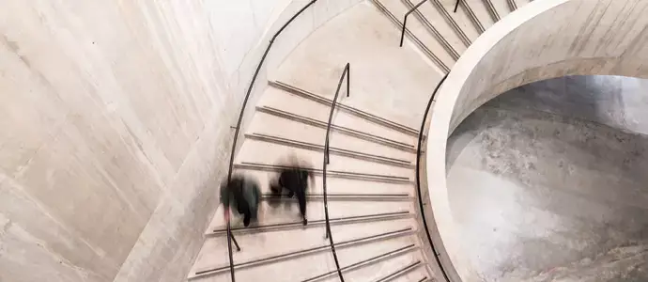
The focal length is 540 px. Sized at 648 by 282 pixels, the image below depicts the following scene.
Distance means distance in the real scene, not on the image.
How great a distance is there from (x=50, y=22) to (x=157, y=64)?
1.76 m

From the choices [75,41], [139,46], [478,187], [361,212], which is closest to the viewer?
[75,41]

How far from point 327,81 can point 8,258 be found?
5825 mm

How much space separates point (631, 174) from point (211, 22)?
428 inches

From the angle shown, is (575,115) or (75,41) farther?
(575,115)

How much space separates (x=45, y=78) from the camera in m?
4.68

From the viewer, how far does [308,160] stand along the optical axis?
870 cm

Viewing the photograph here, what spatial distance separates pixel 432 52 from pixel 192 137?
461 cm

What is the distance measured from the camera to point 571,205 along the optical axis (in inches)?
489

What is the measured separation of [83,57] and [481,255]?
9320mm

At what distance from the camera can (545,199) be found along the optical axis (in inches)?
488

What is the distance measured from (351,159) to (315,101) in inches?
48.6

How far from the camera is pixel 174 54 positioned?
6.56 meters

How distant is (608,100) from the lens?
14156 millimetres

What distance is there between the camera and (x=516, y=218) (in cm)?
1214

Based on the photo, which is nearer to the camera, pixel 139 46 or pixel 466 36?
pixel 139 46

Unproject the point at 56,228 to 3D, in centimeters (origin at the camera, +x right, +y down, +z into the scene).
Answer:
(-260, 85, 527)

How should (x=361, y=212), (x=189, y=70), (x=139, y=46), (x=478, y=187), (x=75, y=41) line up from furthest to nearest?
(x=478, y=187) → (x=361, y=212) → (x=189, y=70) → (x=139, y=46) → (x=75, y=41)

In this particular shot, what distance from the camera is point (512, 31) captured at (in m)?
8.90

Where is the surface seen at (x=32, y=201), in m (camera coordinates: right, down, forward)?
(-2.62, 0.55, 4.88)

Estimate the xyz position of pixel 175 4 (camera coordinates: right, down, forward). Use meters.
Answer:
(-1.70, -1.56, 6.21)

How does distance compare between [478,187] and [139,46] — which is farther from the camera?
[478,187]

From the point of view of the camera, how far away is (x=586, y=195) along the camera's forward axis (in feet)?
41.2
